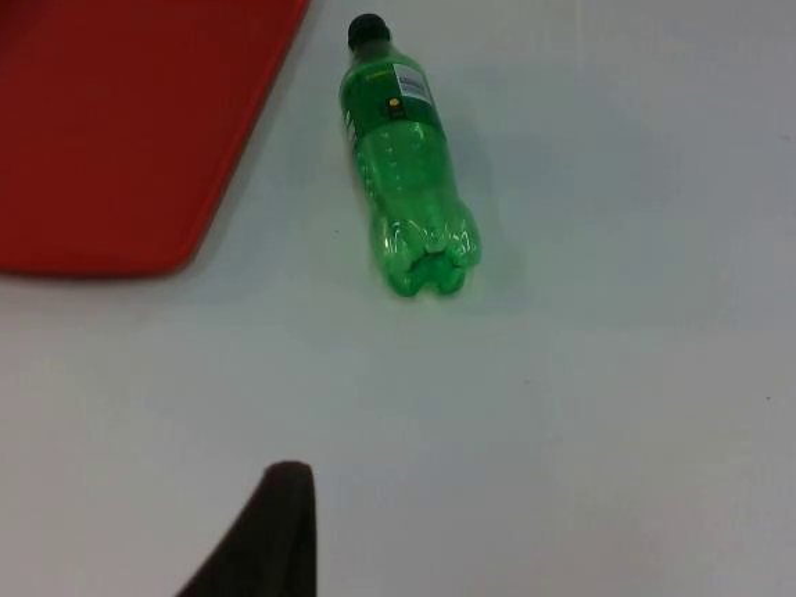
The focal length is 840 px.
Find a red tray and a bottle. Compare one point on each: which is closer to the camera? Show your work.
Red tray: pixel (82, 114), depth ≈ 60.6 cm
Bottle: pixel (425, 236), depth ≈ 46.4 cm
Depths: 46.4 < 60.6
Closer to the camera: bottle
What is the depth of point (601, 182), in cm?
55.1
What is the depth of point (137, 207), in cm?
54.5
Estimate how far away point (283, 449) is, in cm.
43.4
